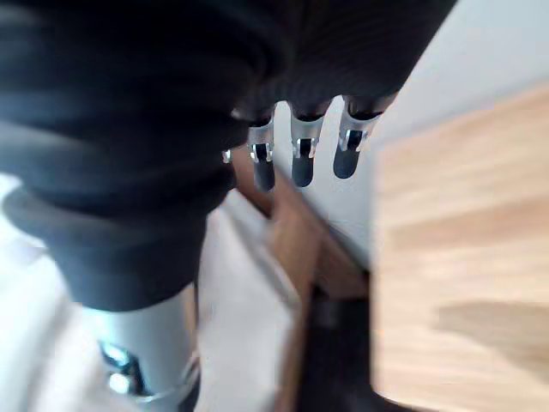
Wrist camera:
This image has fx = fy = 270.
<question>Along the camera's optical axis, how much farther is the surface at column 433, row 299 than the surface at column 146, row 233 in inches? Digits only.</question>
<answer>9.5</answer>
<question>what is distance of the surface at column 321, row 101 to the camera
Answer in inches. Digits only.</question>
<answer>4.2</answer>
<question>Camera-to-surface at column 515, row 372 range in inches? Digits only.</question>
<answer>9.0</answer>
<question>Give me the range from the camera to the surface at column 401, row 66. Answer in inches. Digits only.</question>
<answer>3.2</answer>
